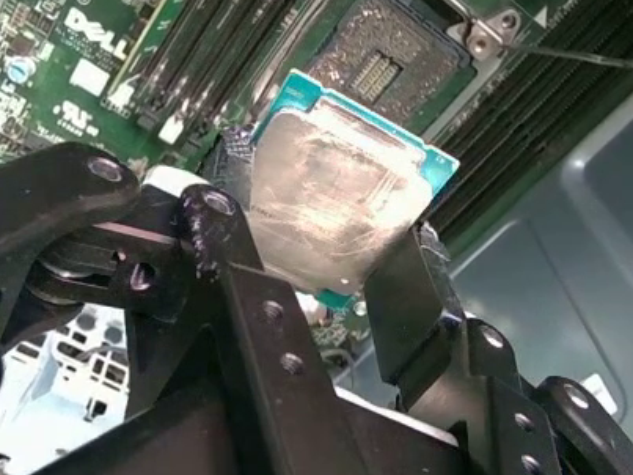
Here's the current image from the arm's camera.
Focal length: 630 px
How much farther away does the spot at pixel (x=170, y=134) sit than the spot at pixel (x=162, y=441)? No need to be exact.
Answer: approximately 18 cm
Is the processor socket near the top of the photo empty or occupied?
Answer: The socket is empty.
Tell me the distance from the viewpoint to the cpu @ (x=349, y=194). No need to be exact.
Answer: approximately 14 cm
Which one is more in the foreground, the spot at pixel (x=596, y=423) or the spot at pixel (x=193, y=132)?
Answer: the spot at pixel (x=596, y=423)
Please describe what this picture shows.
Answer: A black robotic gripper holds a computer processor with a scratched metal top above a green circuit board that has an empty socket and dark memory slots.
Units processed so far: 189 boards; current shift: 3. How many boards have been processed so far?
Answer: So far, 189 boards have been processed.
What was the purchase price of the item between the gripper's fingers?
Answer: The photo cannot show its price.
